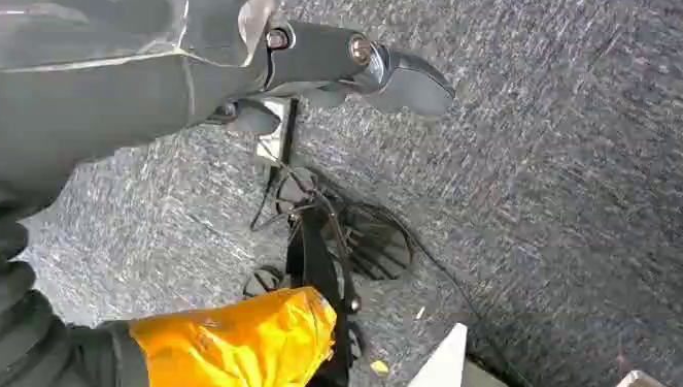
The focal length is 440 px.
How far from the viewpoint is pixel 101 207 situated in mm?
893

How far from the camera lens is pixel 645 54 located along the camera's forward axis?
0.534 metres

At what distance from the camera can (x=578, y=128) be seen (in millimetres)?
577

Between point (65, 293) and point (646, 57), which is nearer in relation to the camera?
point (646, 57)

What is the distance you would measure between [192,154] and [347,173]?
295mm

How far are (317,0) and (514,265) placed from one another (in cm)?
48.3

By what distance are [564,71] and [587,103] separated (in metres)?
0.051

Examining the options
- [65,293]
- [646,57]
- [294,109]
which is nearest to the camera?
[646,57]

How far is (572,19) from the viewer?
551 millimetres

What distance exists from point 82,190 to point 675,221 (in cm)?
101.7

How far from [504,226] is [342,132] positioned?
277 millimetres

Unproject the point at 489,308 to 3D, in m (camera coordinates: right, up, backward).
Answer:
(0.228, -0.176, -0.672)

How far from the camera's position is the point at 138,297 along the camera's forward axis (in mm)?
924

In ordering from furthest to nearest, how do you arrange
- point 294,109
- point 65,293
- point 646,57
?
point 65,293 > point 294,109 > point 646,57

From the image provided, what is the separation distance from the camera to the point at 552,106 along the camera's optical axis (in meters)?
0.581

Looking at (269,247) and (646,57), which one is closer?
(646,57)

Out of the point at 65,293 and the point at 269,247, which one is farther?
the point at 65,293

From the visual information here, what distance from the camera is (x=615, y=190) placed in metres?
0.578

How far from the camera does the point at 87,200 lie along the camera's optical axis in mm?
902

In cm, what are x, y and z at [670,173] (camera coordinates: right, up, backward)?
(41.1, 2.4, -55.4)

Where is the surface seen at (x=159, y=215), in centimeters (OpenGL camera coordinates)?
(-35.4, -4.2, -84.8)

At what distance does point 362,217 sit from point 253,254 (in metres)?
0.231

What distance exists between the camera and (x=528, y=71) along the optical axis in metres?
0.581
